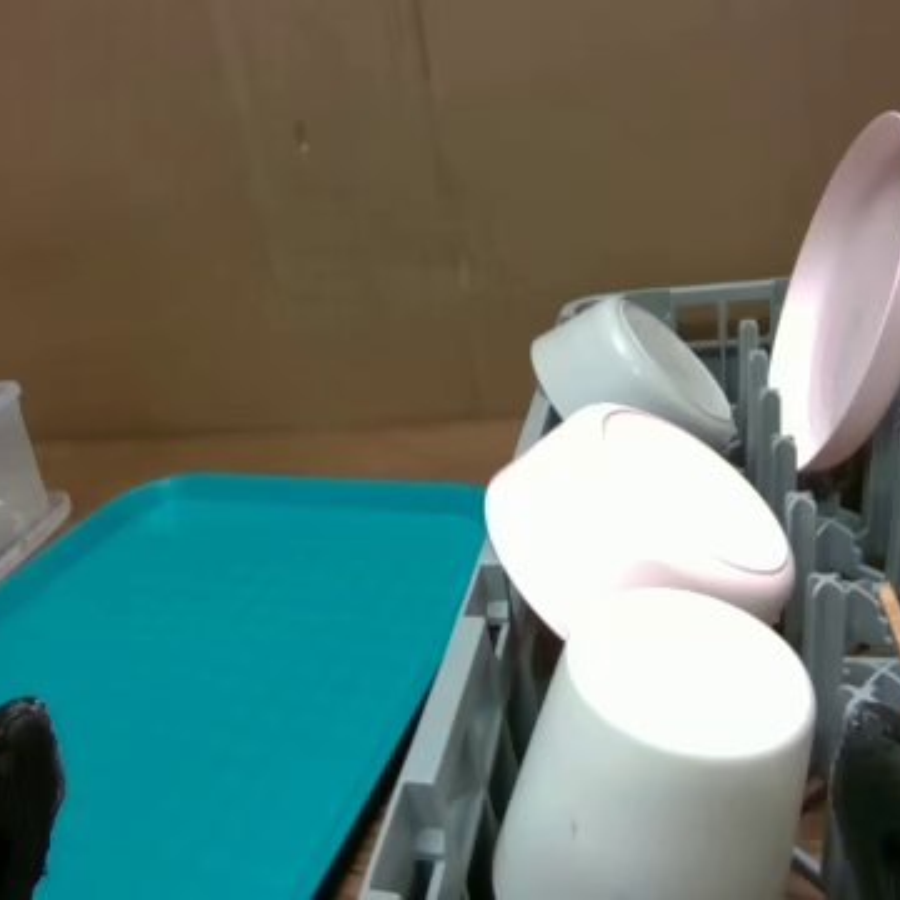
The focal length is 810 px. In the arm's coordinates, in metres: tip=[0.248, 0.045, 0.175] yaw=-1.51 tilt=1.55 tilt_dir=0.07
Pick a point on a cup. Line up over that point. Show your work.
Cup: at (666, 736)
Where the gripper would land: below the picture
Offset right in the picture ≈ 0.037 m
Offset up in the picture ≈ 0.055 m
Picture right, in the arm's axes = (cos(yaw), sin(yaw)) = (cos(-1.51), sin(-1.51)) = (0.061, -0.998)
Picture up, in the arm's axes = (-sin(yaw), cos(yaw)) = (0.998, 0.061)
Move = offset right × picture right + offset up × picture up = 0.037 × (0.061, -0.998) + 0.055 × (0.998, 0.061) = (0.057, -0.034) m
New position = tip + move = (0.248, 0.045) + (0.057, -0.034) = (0.305, 0.011) m
Distance to move = √(0.057² + (-0.034)²) = 0.066 m
Lined up before the move (within 0.02 m)? 0.066 ≥ 0.02, so no
